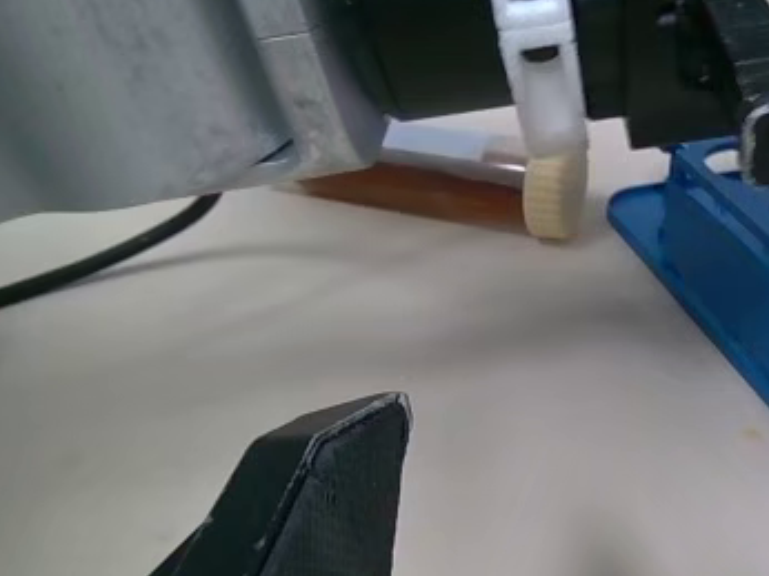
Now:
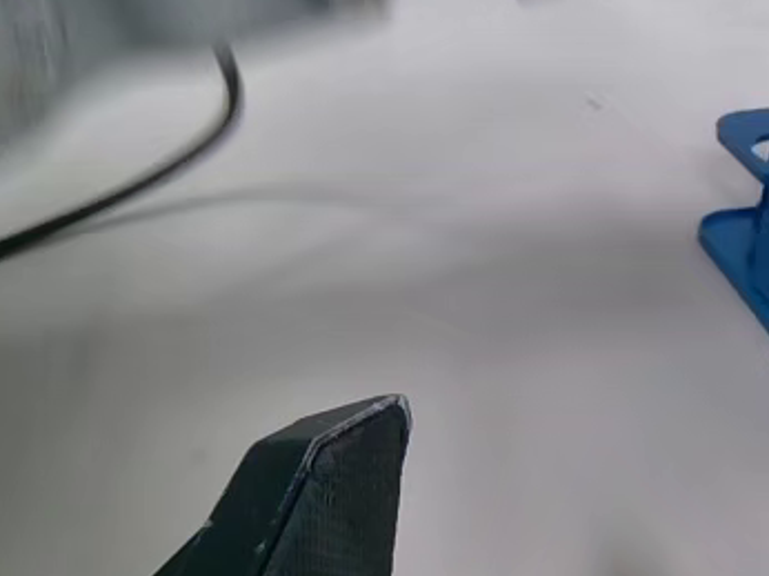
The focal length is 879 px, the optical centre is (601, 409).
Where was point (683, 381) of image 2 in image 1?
[597, 363]
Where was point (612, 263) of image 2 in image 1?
[519, 249]
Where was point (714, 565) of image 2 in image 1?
[637, 551]
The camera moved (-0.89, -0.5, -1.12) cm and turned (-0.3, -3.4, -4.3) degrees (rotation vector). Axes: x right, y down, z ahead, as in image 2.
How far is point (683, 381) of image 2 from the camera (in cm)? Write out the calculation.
In image 1: (597, 363)
Lens distortion: small
Corrected for the turn = (597, 363) rotated by (0.3, 3.4, 4.3) degrees = (653, 360)
Disparity in x = 653 - 683 = -30 px
Pixels from centre = 653 - 601 = 52 px
Depth = (focal length × move right - pixels from centre × move ahead) / disparity = (879 × (-0.89) - 52 × (-1.12)) / (-30) = (-782.31 - (-58.24)) / (-30) = -724.07 / (-30) = 24.1 cm
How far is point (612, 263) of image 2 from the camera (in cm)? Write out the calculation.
In image 1: (519, 249)
Lens distortion: small
Corrected for the turn = (519, 249) rotated by (0.3, 3.4, 4.3) degrees = (584, 241)
Disparity in x = 584 - 612 = -28 px
Pixels from centre = 584 - 601 = -17 px
Depth = (focal length × move right - pixels from centre × move ahead) / disparity = (879 × (-0.89) - (-17) × (-1.12)) / (-28) = (-782.31 - 19.04) / (-28) = -801.35 / (-28) = 28.6 cm
